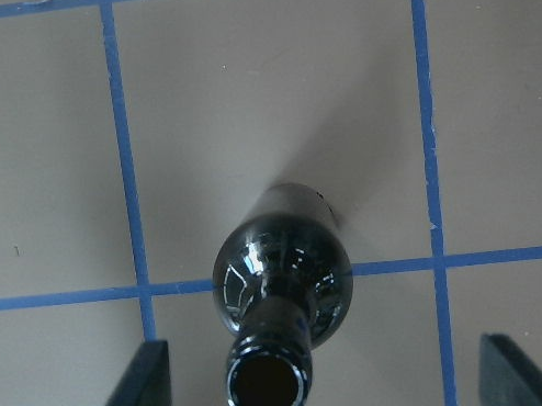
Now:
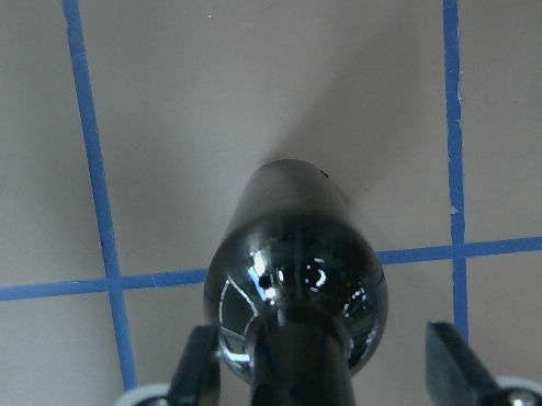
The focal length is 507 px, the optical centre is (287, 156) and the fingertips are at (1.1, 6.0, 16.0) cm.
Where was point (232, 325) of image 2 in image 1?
[231, 301]
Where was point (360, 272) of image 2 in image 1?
[331, 263]
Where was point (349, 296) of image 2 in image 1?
[321, 278]
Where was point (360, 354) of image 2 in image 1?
[328, 325]
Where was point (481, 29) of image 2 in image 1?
[449, 72]
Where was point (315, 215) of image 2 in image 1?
[299, 218]
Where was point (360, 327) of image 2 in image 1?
[327, 302]
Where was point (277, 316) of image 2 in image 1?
[261, 284]
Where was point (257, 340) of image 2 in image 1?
[246, 306]
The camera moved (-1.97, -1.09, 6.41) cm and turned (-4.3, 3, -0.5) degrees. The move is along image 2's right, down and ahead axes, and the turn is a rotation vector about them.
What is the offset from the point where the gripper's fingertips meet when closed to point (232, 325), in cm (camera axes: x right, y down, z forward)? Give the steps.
Same point in image 1: (231, 301)
Lens distortion: small
Without the rotation = (231, 301) rotated by (4.3, -3, 0.5) degrees = (204, 261)
Shift in y = 261 - 325 = -64 px
Pixels from centre = 261 - 156 = 105 px
Depth = (focal length · move down - pixels from centre · move ahead) / shift = (507 · (-1.09) - 105 · 6.41) / (-64) = (-552.63 - 673.05) / (-64) = -1225.68 / (-64) = 19.2 cm
Right of the camera = (x - centre x) · depth / focal length = (232 - 287) · 19.2 / 507 = -2.1 cm
Down from the camera = (y - centre y) · depth / focal length = (325 - 156) · 19.2 / 507 = 6.4 cm
From the fingertips = (right, down, depth) - fingertips = (-2.1, 6.4, 19.2) - (1.1, 6.0, 16.0) = (-3.2, 0.4, 3.2) cm
If I closed now, would that point be between the fingertips? no
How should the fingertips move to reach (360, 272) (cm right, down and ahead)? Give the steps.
Same point in image 1: (331, 263)
Lens distortion: small
Without the rotation = (331, 263) rotated by (4.3, -3, 0.5) degrees = (303, 224)
Shift in x = 303 - 360 = -57 px
Pixels from centre = 303 - 287 = 16 px
Depth = (focal length · move right - pixels from centre · move ahead) / shift = (507 · (-1.97) - 16 · 6.41) / (-57) = (-998.79 - 102.56) / (-57) = -1101.35 / (-57) = 19.3 cm
Right of the camera = (x - centre x) · depth / focal length = (360 - 287) · 19.3 / 507 = 2.8 cm
Down from the camera = (y - centre y) · depth / focal length = (272 - 156) · 19.3 / 507 = 4.4 cm
From the fingertips = (right, down, depth) - fingertips = (2.8, 4.4, 19.3) - (1.1, 6.0, 16.0) = (1.7, -1.6, 3.3) cm
If I closed now, would that point be between the fingertips? no
